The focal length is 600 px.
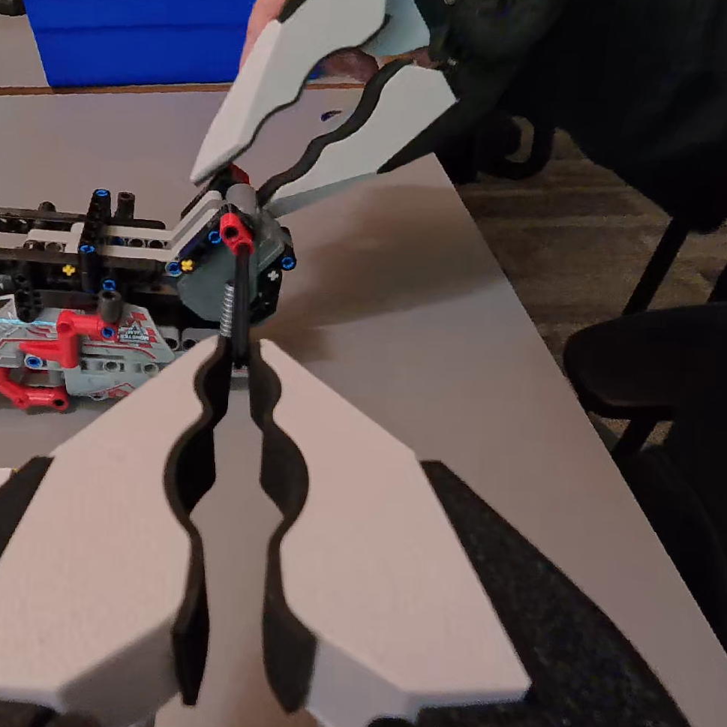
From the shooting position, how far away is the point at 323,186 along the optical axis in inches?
10.11

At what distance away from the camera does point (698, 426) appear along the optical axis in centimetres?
27.6

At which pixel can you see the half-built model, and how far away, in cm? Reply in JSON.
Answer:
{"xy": [46, 274], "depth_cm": 21.6}

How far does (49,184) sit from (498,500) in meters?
0.38

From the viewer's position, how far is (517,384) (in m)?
0.31

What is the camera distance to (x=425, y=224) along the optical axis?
0.42 meters

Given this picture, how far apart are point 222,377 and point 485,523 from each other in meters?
0.06

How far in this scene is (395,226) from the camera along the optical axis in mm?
415

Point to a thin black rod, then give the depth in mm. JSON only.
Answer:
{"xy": [240, 305], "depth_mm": 167}

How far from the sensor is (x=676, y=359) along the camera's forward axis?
39.5 cm

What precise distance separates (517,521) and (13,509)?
202 mm

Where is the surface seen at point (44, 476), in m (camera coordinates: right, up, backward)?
(-0.049, -0.017, -0.084)

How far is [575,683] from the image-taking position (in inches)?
2.71

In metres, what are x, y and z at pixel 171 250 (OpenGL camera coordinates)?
(-0.075, 0.043, -0.226)

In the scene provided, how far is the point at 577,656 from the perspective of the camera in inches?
2.84
